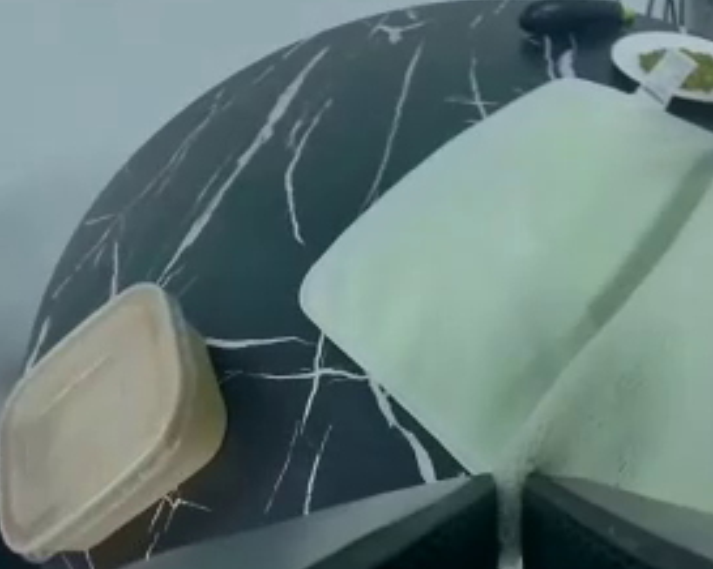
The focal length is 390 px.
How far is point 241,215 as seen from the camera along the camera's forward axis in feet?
1.092

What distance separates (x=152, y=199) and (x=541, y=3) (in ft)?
1.509

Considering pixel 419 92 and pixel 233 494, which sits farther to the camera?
pixel 419 92

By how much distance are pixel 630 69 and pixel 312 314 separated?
0.349 m

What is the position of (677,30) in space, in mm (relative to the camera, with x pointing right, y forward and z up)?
(351, 312, 318)

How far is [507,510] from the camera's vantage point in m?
0.093

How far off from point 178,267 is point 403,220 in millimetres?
185

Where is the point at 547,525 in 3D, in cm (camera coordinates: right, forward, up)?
(4.3, 7.9, -6.1)

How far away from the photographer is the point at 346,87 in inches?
16.30

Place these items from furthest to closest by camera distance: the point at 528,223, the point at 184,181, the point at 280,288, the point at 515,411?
the point at 184,181, the point at 280,288, the point at 528,223, the point at 515,411

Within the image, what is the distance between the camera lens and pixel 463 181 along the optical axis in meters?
0.261

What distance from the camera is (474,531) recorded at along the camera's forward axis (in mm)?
86

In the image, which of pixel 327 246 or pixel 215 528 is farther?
pixel 327 246

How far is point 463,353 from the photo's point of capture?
0.190 m

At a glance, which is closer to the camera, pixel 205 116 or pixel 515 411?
pixel 515 411

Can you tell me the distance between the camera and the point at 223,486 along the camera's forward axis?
205 millimetres

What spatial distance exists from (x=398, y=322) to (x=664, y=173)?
0.203 meters

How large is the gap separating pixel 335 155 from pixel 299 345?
0.582 ft

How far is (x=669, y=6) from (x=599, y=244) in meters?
1.203

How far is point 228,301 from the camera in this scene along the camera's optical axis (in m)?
0.280

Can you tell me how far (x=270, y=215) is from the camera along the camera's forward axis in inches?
12.56

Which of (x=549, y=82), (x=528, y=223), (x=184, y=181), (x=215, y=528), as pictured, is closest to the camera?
(x=215, y=528)

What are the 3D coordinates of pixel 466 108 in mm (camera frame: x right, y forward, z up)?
(88, 321, 157)
